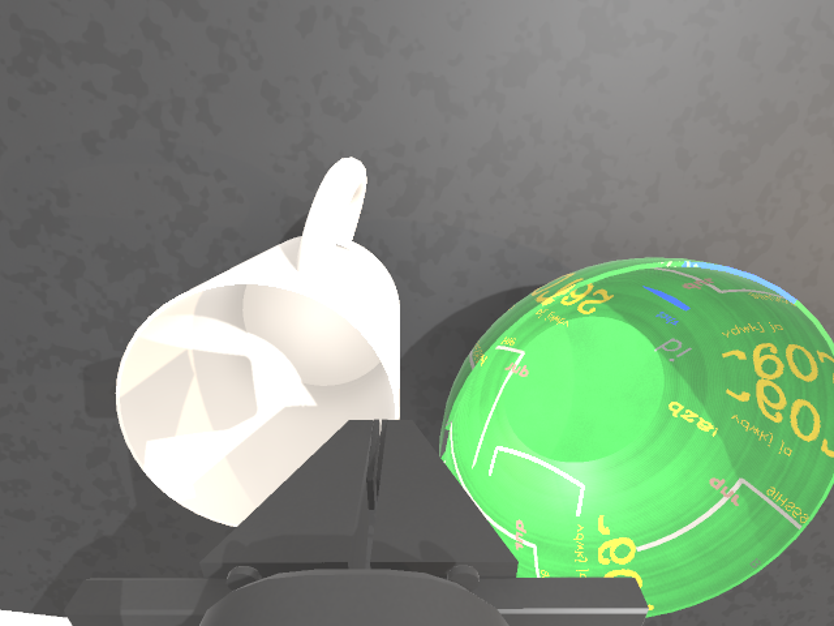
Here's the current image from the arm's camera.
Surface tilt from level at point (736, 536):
81°
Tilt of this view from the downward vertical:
17°
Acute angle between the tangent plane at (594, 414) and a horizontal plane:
0°
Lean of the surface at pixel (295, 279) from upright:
0°
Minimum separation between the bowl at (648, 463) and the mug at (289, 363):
22 millimeters
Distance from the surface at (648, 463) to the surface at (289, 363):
197 millimeters
